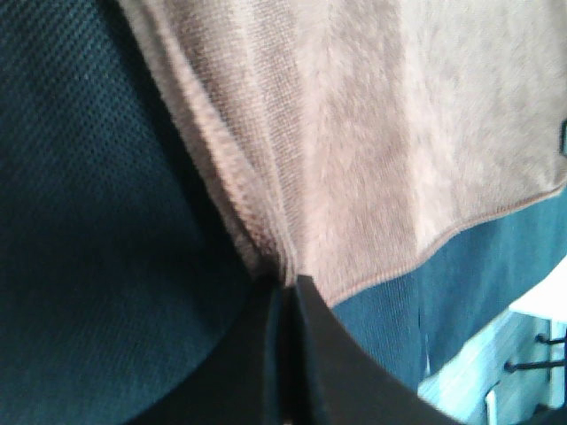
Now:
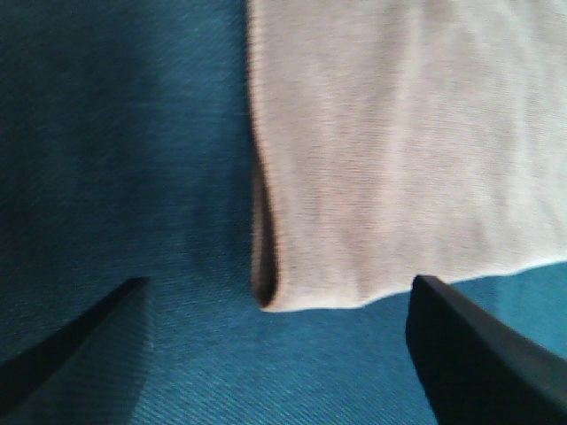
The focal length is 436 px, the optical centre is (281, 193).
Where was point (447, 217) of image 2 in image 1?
out of view
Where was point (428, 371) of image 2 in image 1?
on the gripper
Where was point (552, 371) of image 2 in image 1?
on the gripper
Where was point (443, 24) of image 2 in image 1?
out of view
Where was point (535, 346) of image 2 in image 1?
on the gripper
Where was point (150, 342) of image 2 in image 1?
on the gripper
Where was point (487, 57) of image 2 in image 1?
out of view
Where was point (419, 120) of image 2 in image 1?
out of view
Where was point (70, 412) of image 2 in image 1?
on the gripper
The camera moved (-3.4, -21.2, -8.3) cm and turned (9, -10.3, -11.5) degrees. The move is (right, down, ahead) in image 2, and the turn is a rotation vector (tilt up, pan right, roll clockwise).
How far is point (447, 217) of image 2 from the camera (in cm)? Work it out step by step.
Match in image 1: out of view, so can't triangulate
Estimated depth ≈ 22.3 cm
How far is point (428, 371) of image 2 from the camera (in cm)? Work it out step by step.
Match in image 1: it moves with the camera, so can't triangulate
Estimated depth ≈ 10.8 cm
